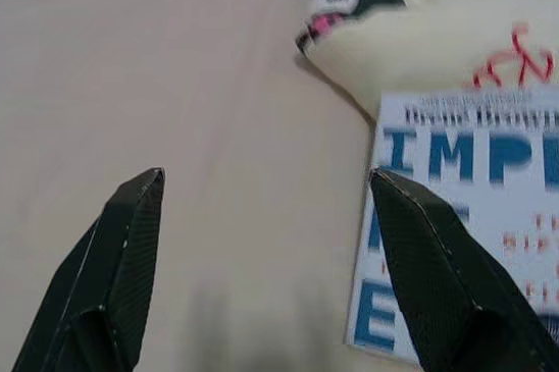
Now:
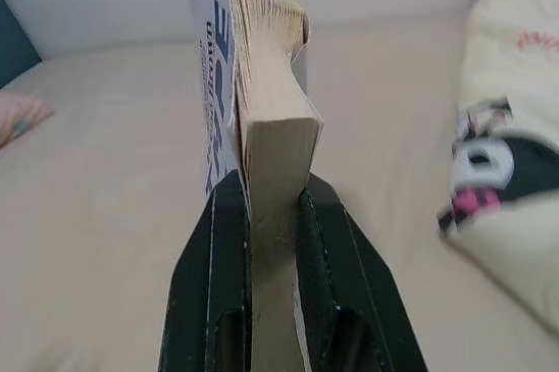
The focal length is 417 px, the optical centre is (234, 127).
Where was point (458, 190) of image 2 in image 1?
[313, 17]
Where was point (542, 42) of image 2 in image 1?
out of view
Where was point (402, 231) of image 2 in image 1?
[264, 58]
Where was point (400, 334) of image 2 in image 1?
on the gripper
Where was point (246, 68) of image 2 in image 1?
out of view
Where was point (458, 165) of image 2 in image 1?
[315, 0]
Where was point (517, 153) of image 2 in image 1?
out of view
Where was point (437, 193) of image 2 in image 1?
[294, 29]
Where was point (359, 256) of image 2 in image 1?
on the gripper
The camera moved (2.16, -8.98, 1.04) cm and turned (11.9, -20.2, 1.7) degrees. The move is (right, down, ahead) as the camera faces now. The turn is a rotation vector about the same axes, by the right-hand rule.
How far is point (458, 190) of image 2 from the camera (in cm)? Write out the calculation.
In image 1: (313, 17)
Lens distortion: small
Corrected for the turn = (313, 17) rotated by (-11.9, 20.2, -1.7) degrees = (475, 93)
Parallax in y = 93 - 190 = -97 px
Pixels from centre = 93 - 127 = -34 px
Depth = (focal length * move down - pixels from centre * move ahead) / parallax = (417 * (-8.98) - (-34) * 1.04) / (-97) = (-3744.66 - (-35.36)) / (-97) = -3709.3 / (-97) = 38.2 cm
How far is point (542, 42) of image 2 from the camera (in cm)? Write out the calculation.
In image 1: out of view, so can't triangulate
Depth by eye ≈ 52.0 cm
